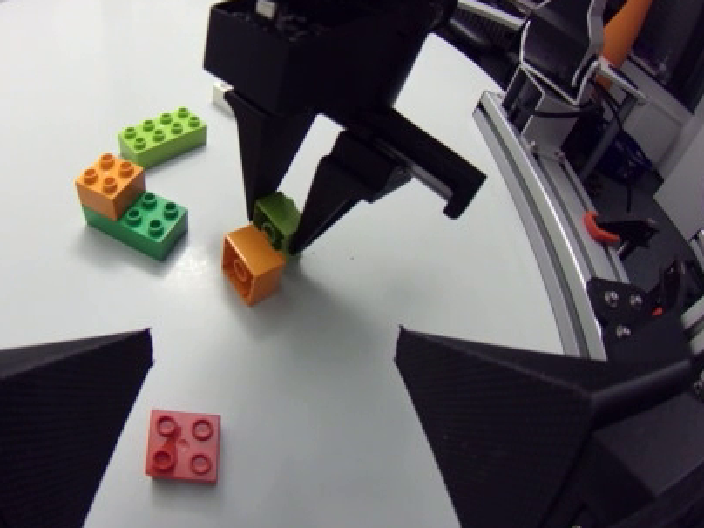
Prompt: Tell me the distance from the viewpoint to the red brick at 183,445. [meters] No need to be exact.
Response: 0.15 m

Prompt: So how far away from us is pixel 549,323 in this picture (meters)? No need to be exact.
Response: 0.28 m

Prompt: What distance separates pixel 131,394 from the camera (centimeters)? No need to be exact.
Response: 9 cm

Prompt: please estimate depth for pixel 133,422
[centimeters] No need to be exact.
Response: 16 cm

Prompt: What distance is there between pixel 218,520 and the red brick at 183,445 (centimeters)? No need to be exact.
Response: 4 cm

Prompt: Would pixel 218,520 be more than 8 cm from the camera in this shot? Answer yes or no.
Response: yes

